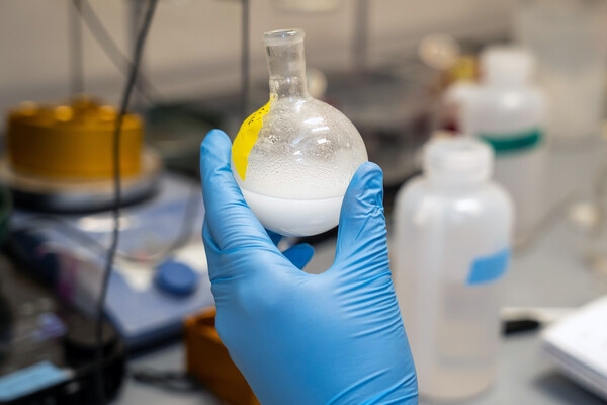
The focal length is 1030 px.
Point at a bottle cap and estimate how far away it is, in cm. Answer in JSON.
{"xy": [458, 159], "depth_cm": 70.2}
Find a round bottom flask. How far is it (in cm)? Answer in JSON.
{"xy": [294, 149], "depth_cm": 54.8}
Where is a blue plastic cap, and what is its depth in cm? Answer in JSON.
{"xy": [176, 278], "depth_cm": 77.8}
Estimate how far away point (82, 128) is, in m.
0.87
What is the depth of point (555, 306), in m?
0.84
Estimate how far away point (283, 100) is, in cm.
56.9
